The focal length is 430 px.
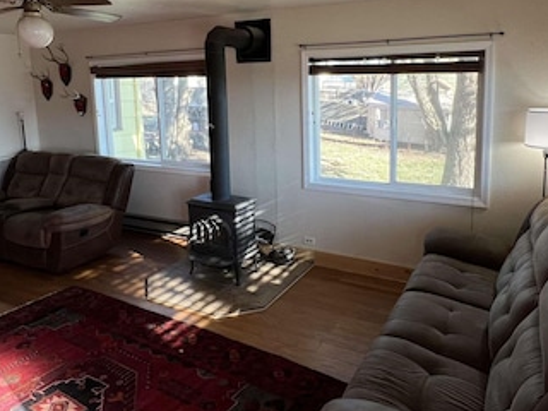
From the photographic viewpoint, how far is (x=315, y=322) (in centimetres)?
310

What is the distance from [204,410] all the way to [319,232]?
77.3 inches

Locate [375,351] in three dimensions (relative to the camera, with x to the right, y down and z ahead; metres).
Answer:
(0.47, 0.64, 2.03)

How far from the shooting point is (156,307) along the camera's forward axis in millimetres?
3422

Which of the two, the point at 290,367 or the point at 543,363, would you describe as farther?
the point at 290,367

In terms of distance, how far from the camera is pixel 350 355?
275 cm

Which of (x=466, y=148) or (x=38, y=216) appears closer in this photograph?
(x=466, y=148)

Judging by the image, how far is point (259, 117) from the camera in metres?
4.04

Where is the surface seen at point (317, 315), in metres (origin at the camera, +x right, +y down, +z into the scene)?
(0.33, 0.75, 3.19)

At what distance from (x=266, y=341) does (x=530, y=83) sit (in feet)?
8.25

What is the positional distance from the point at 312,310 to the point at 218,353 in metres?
0.78

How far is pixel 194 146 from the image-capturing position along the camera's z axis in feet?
15.4

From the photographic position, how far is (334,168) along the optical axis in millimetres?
3879

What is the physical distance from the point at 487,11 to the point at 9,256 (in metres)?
4.62

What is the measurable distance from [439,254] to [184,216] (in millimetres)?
2917

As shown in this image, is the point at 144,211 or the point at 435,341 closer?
the point at 435,341

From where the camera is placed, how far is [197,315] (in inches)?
129

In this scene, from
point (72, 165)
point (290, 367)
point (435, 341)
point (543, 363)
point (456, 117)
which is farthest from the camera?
point (72, 165)

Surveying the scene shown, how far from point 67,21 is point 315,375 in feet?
13.3

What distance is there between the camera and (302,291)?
3.53m

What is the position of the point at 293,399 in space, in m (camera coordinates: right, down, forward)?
(0.12, 0.98, 2.41)

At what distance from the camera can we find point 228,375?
260cm

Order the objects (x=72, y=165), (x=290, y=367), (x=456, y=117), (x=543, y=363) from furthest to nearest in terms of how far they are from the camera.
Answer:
(x=72, y=165)
(x=456, y=117)
(x=290, y=367)
(x=543, y=363)
